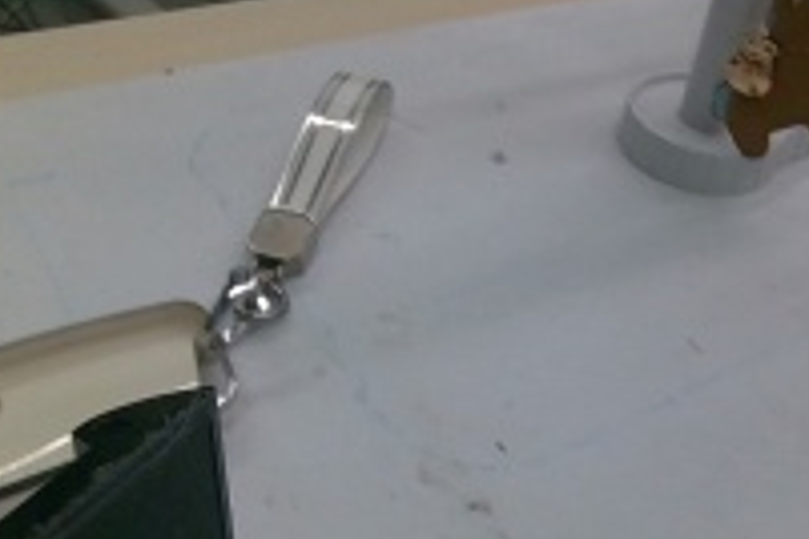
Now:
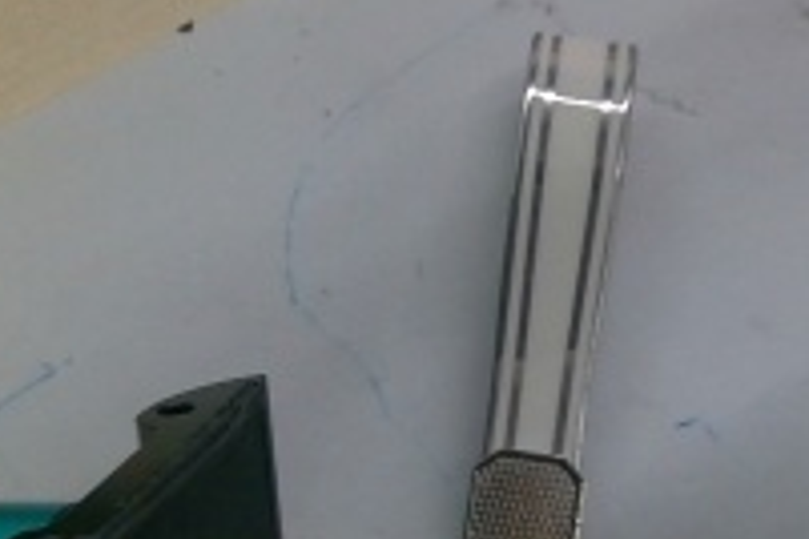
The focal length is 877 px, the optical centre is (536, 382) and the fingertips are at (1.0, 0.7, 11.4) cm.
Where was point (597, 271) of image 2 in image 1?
[339, 159]
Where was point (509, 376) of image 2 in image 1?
[286, 188]
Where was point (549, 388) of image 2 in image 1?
[306, 192]
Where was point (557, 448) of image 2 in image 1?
[306, 212]
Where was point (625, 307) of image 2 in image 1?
[365, 195]
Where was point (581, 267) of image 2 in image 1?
[330, 155]
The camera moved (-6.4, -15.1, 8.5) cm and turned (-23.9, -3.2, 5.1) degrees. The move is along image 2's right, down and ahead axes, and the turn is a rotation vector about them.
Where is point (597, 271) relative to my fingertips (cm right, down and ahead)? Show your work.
Same point in image 1: (339, 159)
Lens distortion: small
Without the rotation = (339, 159) rotated by (23.9, 3.2, -5.1) degrees = (311, -277)
Disparity in y = -277 - 271 = -548 px
Pixels from centre = -277 - 382 = -659 px
Depth = (focal length * move down - pixels from centre * move ahead) / disparity = (877 * (-15.1) - (-659) * 8.5) / (-548) = (-13242.7 - (-5601.5)) / (-548) = -7641.2 / (-548) = 13.9 cm
Right of the camera = (x - centre x) * depth / focal length = (597 - 536) * 13.9 / 877 = 1.0 cm
Down from the camera = (y - centre y) * depth / focal length = (271 - 382) * 13.9 / 877 = -1.8 cm
Offset = (right, down, depth) - fingertips = (1.0, -1.8, 13.9) - (1.0, 0.7, 11.4) = (0.0, -2.5, 2.5) cm
Is that point where the fingertips would close? no
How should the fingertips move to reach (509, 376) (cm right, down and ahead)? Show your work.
Same point in image 1: (286, 188)
Lens distortion: small
Without the rotation = (286, 188) rotated by (23.9, 3.2, -5.1) degrees = (256, -227)
Disparity in y = -227 - 376 = -603 px
Pixels from centre = -227 - 382 = -609 px
Depth = (focal length * move down - pixels from centre * move ahead) / disparity = (877 * (-15.1) - (-609) * 8.5) / (-603) = (-13242.7 - (-5176.5)) / (-603) = -8066.2 / (-603) = 13.4 cm
Right of the camera = (x - centre x) * depth / focal length = (509 - 536) * 13.4 / 877 = -0.4 cm
Down from the camera = (y - centre y) * depth / focal length = (376 - 382) * 13.4 / 877 = -0.1 cm
Offset = (right, down, depth) - fingertips = (-0.4, -0.1, 13.4) - (1.0, 0.7, 11.4) = (-1.4, -0.8, 2.0) cm
Is that point where the fingertips would close? no
